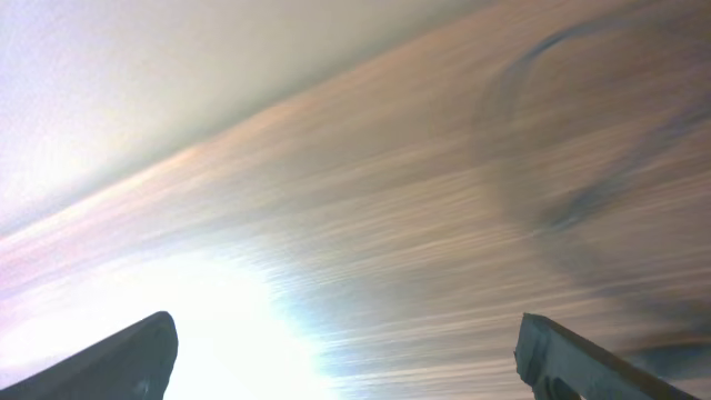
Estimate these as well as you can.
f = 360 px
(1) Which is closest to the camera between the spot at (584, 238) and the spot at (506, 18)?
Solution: the spot at (584, 238)
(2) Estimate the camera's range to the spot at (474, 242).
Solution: 22.3 centimeters
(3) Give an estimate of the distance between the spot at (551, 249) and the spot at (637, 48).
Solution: 14.4 centimeters
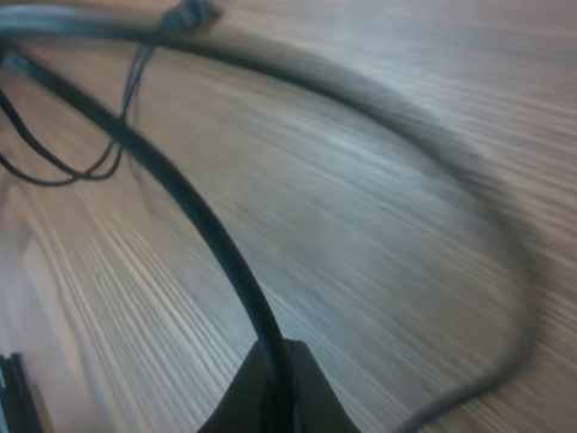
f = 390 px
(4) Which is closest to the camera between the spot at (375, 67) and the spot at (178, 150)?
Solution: the spot at (375, 67)
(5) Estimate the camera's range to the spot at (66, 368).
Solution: 33.9 centimeters
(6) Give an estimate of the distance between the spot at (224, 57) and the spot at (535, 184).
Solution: 19.1 centimeters
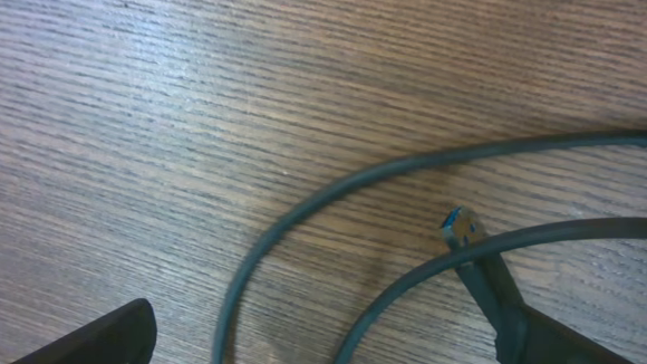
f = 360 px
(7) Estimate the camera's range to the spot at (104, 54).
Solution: 12.0 centimeters
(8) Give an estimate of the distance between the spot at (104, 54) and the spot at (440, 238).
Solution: 12.4 centimeters
